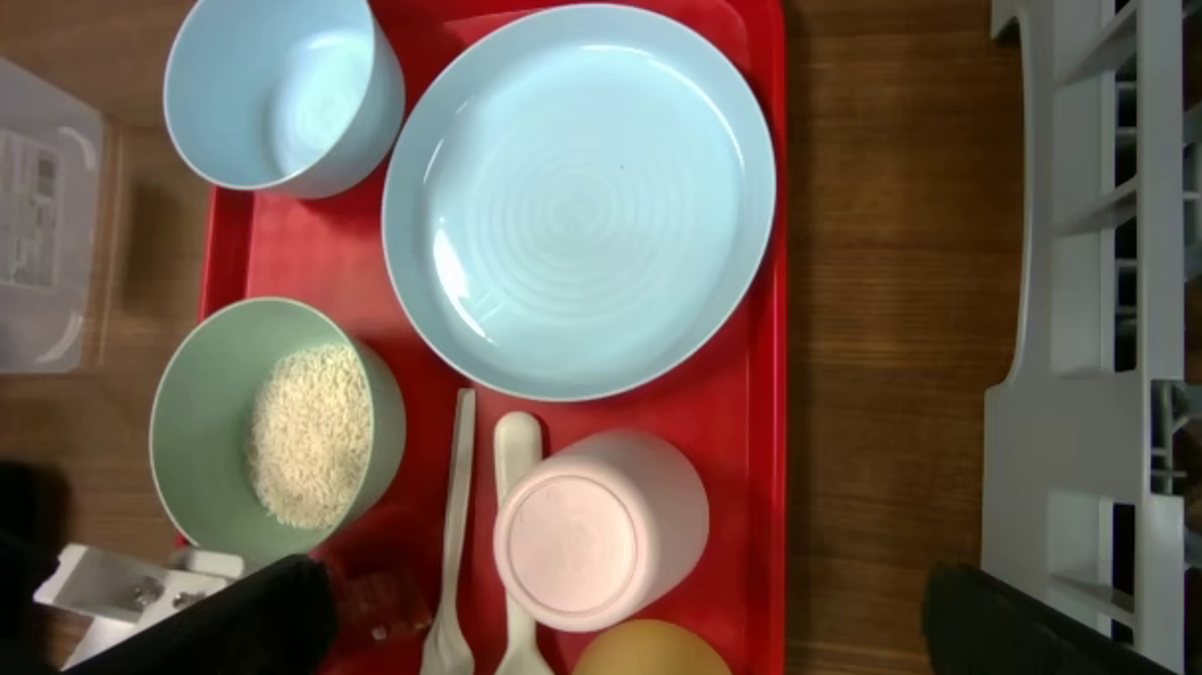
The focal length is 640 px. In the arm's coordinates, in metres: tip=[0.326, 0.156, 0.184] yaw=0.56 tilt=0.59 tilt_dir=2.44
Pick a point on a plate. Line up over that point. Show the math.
Plate: at (579, 198)
Where the gripper would land: (716, 490)
Error right in the image ≈ -0.064 m
Error up in the image ≈ 0.137 m
Image right, in the arm's axes = (cos(yaw), sin(yaw)) = (cos(0.56), sin(0.56)) = (0.847, 0.531)
Image up, in the arm's axes = (-sin(yaw), cos(yaw)) = (-0.531, 0.847)
Move = error right · image right + error up · image up = -0.064 · (0.847, 0.531) + 0.137 · (-0.531, 0.847) = (-0.127, 0.082) m
Goal = tip + move = (0.326, 0.156) + (-0.127, 0.082) = (0.199, 0.238) m
Distance to move = √((-0.127)² + 0.082²) = 0.151 m
Lined up before moving (within 0.02 m)? 0.151 ≥ 0.02, so no
